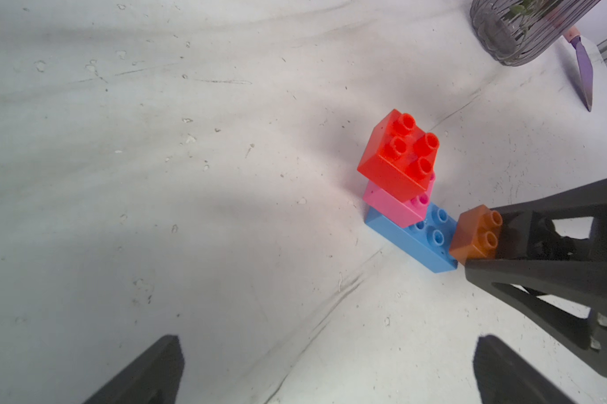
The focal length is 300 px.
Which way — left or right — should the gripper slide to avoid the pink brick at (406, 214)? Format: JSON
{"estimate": "left"}

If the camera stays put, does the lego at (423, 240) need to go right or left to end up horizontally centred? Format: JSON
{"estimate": "left"}

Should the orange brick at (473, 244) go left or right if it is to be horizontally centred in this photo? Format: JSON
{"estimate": "left"}

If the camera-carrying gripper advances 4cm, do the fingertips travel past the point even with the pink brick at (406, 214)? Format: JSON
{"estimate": false}

